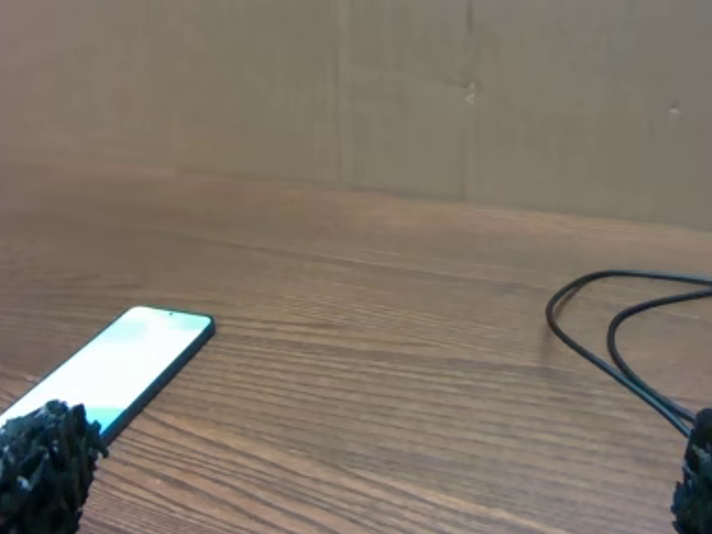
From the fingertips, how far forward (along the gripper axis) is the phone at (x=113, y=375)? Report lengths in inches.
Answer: 9.6 in in the pointing direction.
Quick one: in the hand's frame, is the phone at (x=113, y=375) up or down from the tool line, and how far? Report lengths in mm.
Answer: Go 188 mm down.
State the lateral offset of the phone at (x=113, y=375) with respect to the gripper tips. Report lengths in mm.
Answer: Close to 185 mm left.
